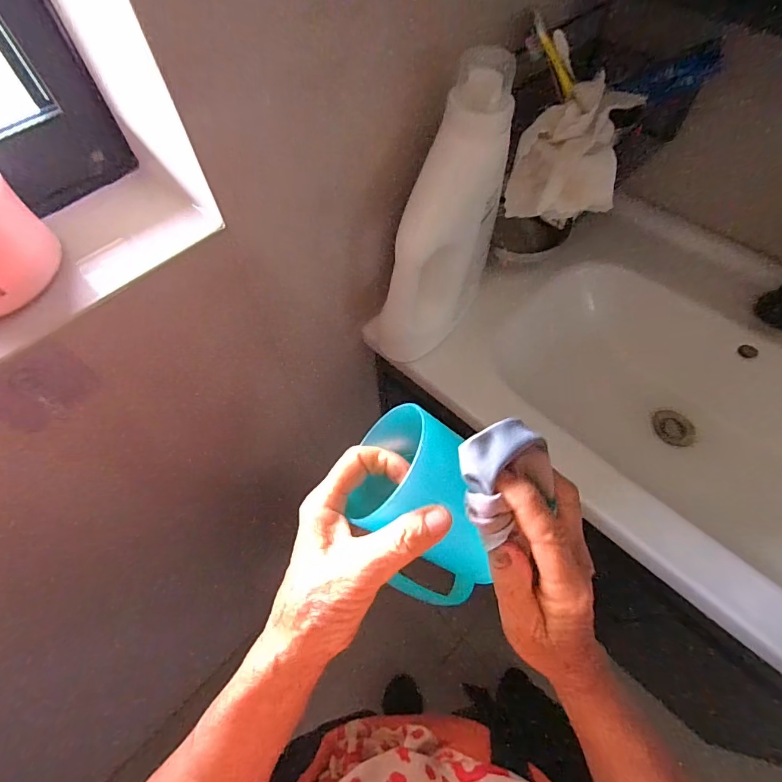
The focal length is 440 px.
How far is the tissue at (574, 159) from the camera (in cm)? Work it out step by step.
Edge pixels: (603, 71), (554, 226)
Actual size ≈ 17.8 cm
Size in pixels = √((603 − 554)² + (226 − 71)²) = 163 px
Distance = focal length × actual size ÷ size in pixels = 440 × 17.8 ÷ 163 = 48.0 cm
